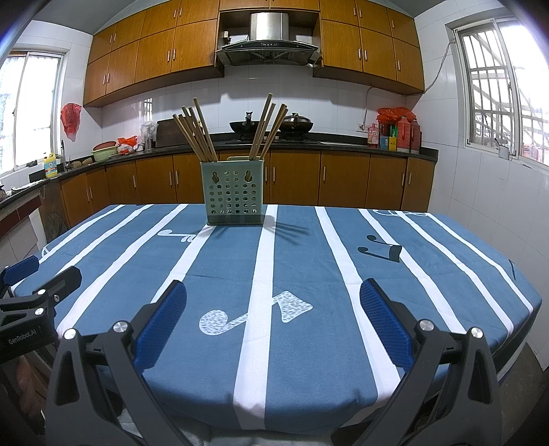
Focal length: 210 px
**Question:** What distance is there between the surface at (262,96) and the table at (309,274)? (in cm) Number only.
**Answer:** 201.6

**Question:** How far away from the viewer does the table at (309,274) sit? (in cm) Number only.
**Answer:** 30.7

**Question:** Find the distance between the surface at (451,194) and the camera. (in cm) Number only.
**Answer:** 134.3

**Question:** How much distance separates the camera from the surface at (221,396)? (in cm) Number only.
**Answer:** 13.5

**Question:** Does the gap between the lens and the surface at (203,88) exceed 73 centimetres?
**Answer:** Yes.

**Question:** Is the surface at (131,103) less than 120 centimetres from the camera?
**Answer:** No.

